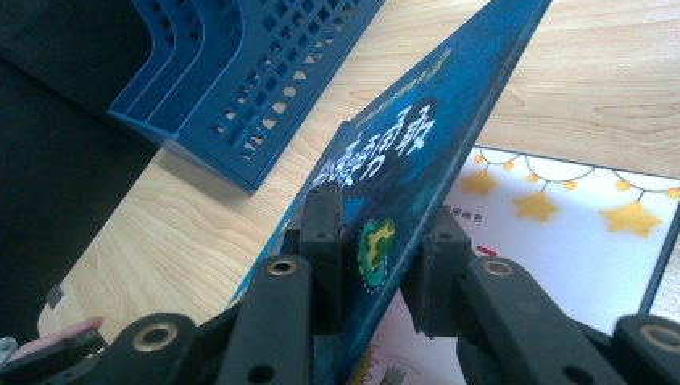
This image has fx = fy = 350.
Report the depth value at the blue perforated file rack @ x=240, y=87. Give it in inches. 11.8 in
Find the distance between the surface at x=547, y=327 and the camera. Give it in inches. 2.2 in
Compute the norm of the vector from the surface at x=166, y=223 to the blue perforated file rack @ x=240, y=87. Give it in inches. 7.7 in
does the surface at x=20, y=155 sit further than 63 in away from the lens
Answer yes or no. no
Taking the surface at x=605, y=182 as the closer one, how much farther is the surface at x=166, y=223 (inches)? 8.8 in
